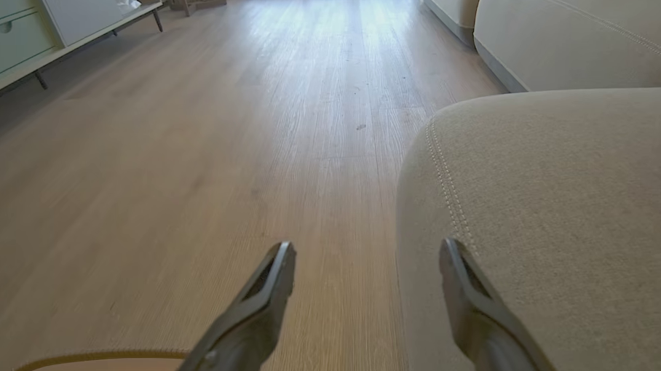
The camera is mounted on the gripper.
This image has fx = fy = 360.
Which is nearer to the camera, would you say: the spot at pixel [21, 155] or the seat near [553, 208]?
seat near [553, 208]
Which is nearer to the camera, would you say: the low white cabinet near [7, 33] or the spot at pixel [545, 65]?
spot at pixel [545, 65]
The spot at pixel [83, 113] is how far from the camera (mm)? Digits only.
1400
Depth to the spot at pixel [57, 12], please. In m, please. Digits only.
1.502
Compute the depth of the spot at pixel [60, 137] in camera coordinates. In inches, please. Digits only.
48.9
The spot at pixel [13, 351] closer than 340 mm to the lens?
No.
